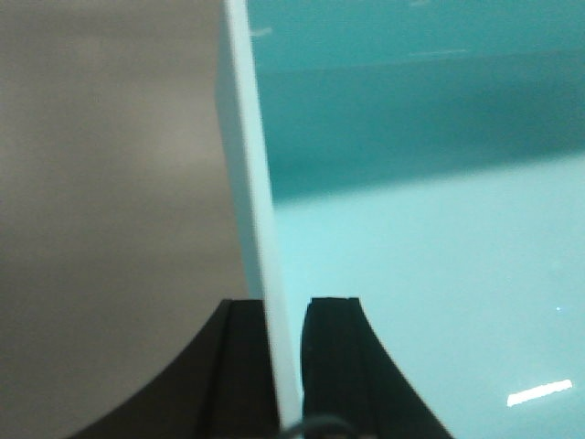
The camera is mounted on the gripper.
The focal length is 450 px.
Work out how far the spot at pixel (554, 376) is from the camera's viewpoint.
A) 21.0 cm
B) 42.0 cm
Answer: A) 21.0 cm
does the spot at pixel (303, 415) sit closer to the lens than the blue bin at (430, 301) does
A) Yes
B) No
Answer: A) Yes
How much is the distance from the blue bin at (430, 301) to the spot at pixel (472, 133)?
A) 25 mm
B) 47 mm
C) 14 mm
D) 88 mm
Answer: D) 88 mm
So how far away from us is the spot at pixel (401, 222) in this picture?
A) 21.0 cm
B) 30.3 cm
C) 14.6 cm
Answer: A) 21.0 cm
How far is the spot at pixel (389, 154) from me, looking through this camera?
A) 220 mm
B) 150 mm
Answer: A) 220 mm
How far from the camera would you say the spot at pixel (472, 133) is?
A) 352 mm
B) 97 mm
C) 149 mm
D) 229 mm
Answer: D) 229 mm
